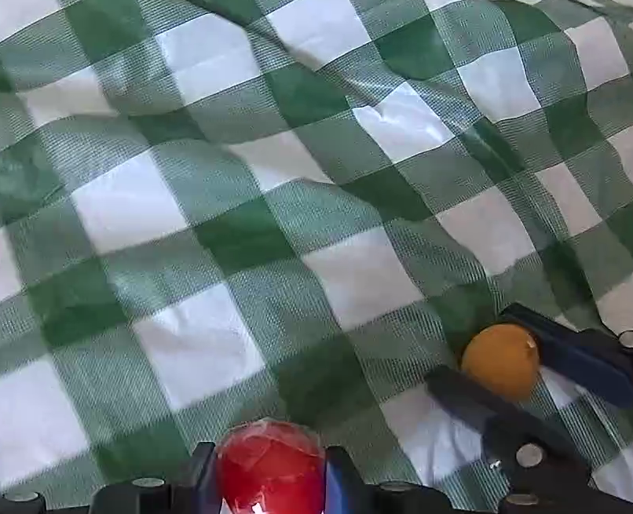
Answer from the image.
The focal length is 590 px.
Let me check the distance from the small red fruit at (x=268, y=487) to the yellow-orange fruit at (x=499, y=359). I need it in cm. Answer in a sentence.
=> The yellow-orange fruit at (x=499, y=359) lies at a distance from the small red fruit at (x=268, y=487) of about 8.5cm.
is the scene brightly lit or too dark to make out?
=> brightly lit
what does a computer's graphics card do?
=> it processes and renders the images shown on the screen.
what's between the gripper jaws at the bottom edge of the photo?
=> a shiny red round object
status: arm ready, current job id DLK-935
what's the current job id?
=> DLK-935
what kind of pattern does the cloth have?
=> green and white checks
